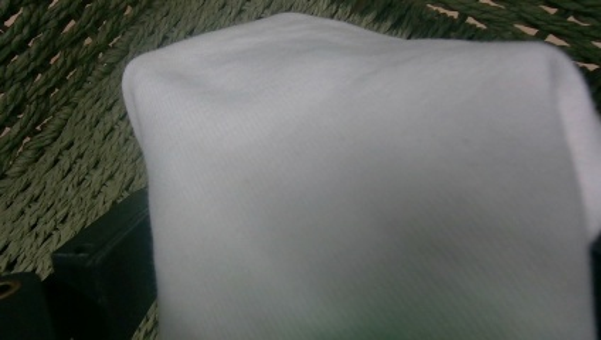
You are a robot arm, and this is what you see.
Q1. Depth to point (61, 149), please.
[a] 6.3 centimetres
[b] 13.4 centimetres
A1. [b]

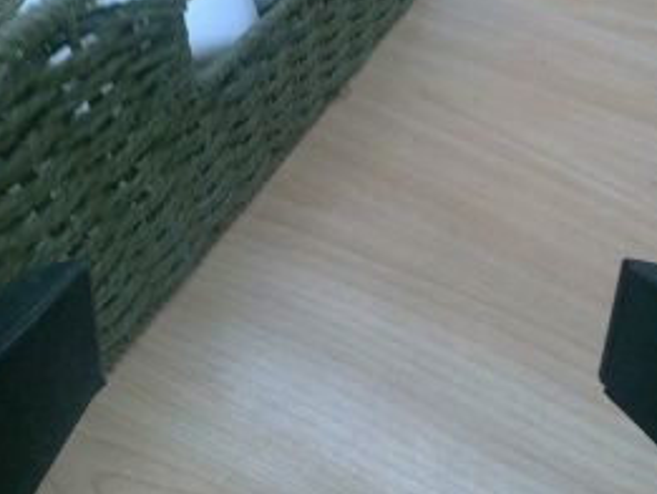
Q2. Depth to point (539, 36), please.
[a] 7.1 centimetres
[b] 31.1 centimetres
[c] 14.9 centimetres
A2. [b]

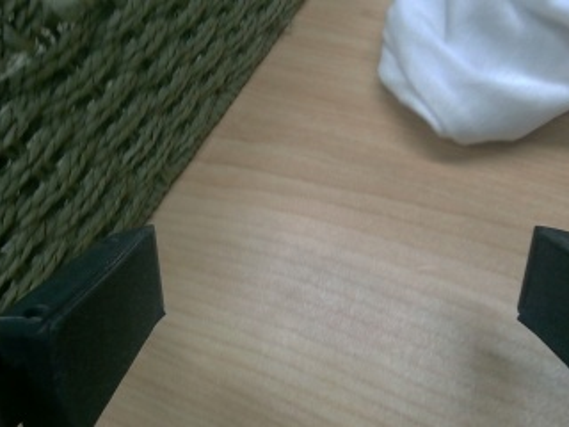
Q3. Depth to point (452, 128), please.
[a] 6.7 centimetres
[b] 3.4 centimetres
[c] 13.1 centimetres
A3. [c]

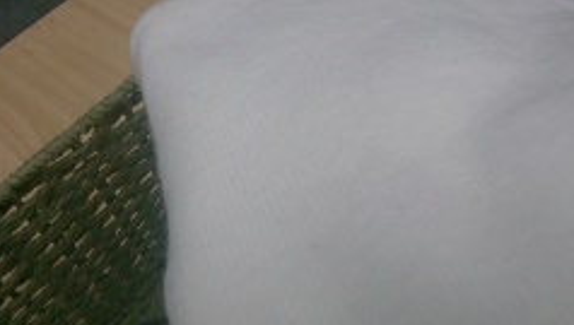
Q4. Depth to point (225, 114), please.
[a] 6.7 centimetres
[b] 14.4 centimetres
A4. [a]

